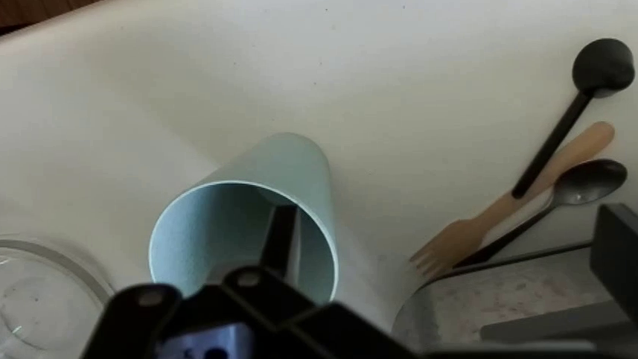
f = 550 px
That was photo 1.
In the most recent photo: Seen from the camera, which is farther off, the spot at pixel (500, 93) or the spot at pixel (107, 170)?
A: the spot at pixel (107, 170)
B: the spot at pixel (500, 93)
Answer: A: the spot at pixel (107, 170)
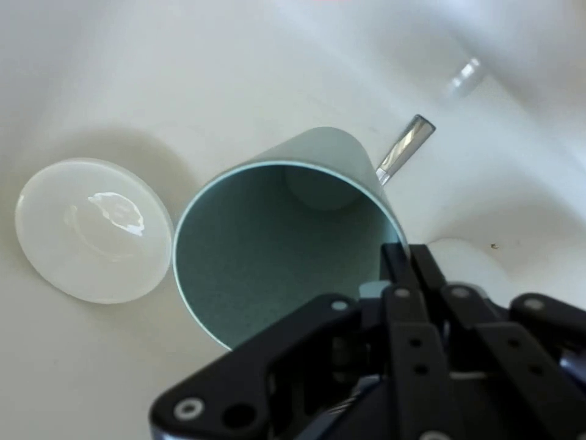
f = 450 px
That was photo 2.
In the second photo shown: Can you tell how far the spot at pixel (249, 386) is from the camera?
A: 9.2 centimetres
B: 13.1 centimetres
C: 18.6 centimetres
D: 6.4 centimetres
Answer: A: 9.2 centimetres
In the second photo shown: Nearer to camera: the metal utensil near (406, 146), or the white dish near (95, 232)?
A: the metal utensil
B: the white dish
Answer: A: the metal utensil
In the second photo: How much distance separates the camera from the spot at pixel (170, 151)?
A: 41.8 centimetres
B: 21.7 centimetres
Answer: A: 41.8 centimetres
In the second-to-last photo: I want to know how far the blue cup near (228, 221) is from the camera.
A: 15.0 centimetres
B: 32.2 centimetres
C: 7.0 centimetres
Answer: B: 32.2 centimetres
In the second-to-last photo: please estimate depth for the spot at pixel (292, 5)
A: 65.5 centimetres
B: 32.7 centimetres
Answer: B: 32.7 centimetres
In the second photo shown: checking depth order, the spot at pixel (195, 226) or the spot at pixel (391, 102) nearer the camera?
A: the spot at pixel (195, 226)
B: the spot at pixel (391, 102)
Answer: A: the spot at pixel (195, 226)
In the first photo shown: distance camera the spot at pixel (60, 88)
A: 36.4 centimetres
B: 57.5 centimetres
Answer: A: 36.4 centimetres
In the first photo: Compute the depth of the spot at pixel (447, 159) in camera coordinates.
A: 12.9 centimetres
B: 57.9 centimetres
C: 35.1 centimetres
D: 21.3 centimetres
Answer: C: 35.1 centimetres
